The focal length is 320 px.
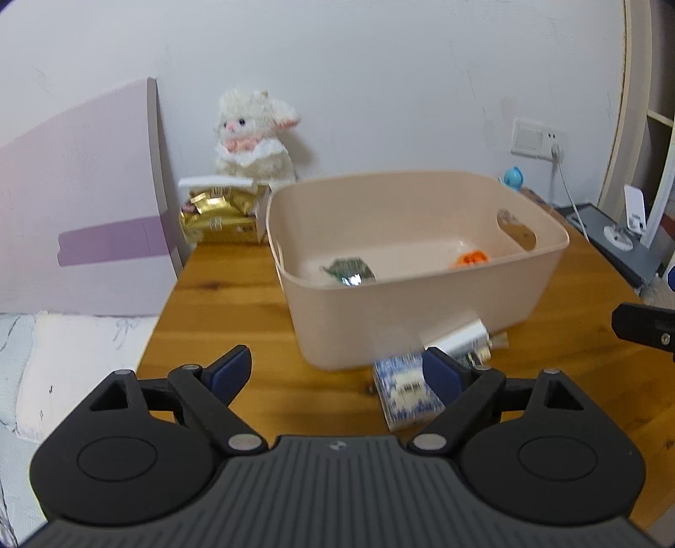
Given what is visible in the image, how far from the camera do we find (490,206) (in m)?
0.396

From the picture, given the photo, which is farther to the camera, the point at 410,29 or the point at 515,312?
the point at 410,29

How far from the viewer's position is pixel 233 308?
1.200 feet

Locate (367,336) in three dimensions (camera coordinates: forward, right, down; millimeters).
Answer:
(251, 23, 50)

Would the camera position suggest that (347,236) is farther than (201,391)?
Yes

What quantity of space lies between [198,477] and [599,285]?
0.556 metres

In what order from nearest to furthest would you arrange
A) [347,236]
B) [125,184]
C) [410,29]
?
[347,236] → [410,29] → [125,184]

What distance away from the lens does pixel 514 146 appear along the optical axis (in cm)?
62.5

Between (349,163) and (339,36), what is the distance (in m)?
0.276

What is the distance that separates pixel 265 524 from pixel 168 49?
724mm

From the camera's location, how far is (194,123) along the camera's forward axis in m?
0.557

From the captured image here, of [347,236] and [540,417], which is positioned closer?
[540,417]

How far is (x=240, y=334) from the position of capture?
0.332m

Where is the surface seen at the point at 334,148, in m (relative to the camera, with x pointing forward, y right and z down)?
(0.624, -0.009, -0.263)

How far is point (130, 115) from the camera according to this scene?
473 mm

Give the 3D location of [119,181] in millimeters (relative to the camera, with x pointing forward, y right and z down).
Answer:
(526, -462, -196)

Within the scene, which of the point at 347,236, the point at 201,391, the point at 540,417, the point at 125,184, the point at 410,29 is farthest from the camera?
the point at 125,184

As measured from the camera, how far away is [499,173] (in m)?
0.669

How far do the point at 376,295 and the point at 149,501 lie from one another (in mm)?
194

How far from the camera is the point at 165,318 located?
1.150 ft

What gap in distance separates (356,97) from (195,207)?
375mm

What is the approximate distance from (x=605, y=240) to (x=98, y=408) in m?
0.878

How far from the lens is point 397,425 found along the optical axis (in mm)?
235
